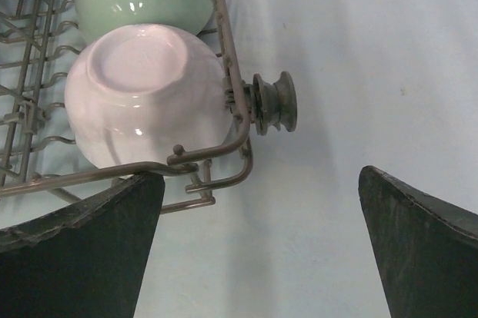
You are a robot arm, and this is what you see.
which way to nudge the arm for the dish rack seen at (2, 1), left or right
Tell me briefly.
Easy: left.
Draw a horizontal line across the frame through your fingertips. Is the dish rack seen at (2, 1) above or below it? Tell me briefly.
The dish rack seen at (2, 1) appears above the fingertips in the frame.
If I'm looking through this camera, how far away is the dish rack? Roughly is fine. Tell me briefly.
The depth is 32 cm.
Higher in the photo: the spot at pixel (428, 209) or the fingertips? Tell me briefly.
The fingertips are higher in the photo.
